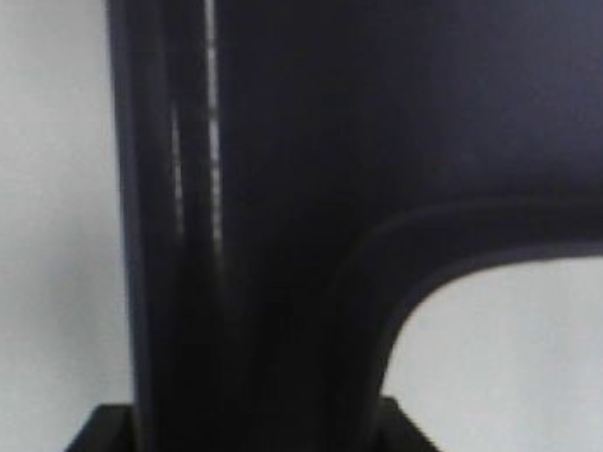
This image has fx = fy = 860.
<question>Find the depth of pixel (x=504, y=435). Answer in m.</question>
<answer>~0.199 meters.</answer>
<question>need distance pixel (x=504, y=435) to pixel (x=494, y=108)
Answer in m.</question>
<answer>~0.079 meters.</answer>
<question>Q: distance between pixel (x=518, y=40) and pixel (x=409, y=157) in m?</question>
<answer>~0.029 meters.</answer>
